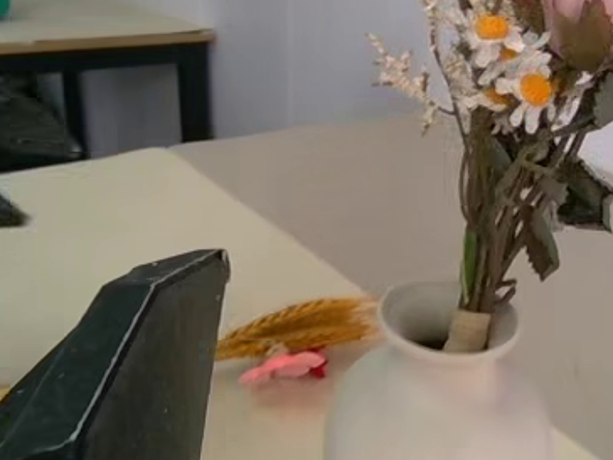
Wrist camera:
I'd like the distance from the camera to the point at (186, 347). I need it in mm. -> The camera is 87 mm from the point at (186, 347).
I'd like the distance from the camera to the point at (213, 283). I need it in mm. -> The camera is 100 mm from the point at (213, 283).
I'd like the distance from the camera to the point at (549, 44). I need it in mm. -> The camera is 165 mm from the point at (549, 44).
I'd like the distance from the camera to the point at (106, 395). I need it in mm. -> The camera is 65 mm from the point at (106, 395).
I'd like the distance from the camera to the point at (234, 406). I need it in mm. -> The camera is 376 mm from the point at (234, 406).
I'd like the distance from the camera to the point at (586, 41). I need it in mm. -> The camera is 157 mm from the point at (586, 41).
